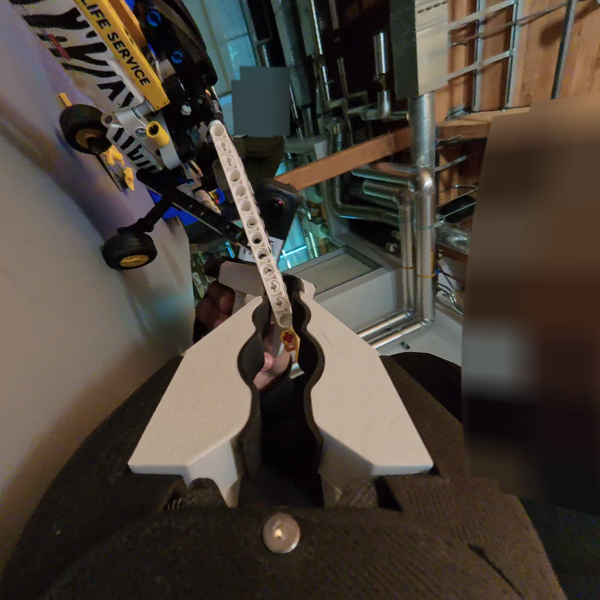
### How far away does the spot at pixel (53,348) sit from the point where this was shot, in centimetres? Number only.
10.8

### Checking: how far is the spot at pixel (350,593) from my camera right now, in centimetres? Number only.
4.1

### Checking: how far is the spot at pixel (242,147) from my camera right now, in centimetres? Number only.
151.0

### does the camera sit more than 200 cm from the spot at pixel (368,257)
Yes

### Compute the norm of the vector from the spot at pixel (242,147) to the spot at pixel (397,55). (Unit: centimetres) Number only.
191.0

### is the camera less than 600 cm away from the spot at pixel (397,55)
Yes

